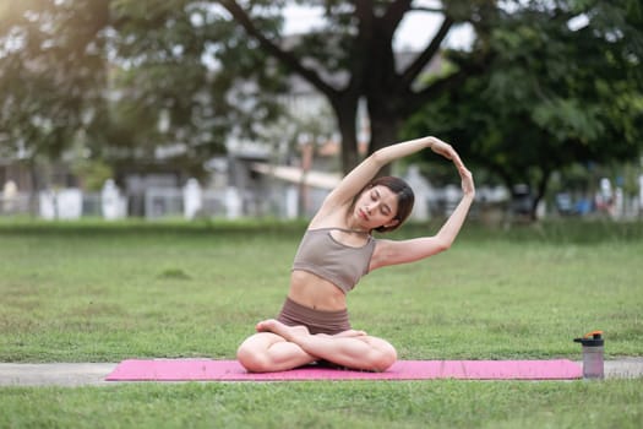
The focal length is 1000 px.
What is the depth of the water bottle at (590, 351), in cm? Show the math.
Edge pixels: (589, 332), (601, 378)
Actual span ≈ 28.0 cm
Span in the image = √((601 - 589)² + (378 - 332)²) = 48 px
Distance from the camera = focal length · actual span / span in the image = 1000 · 28.0 / 48 = 583.3 cm
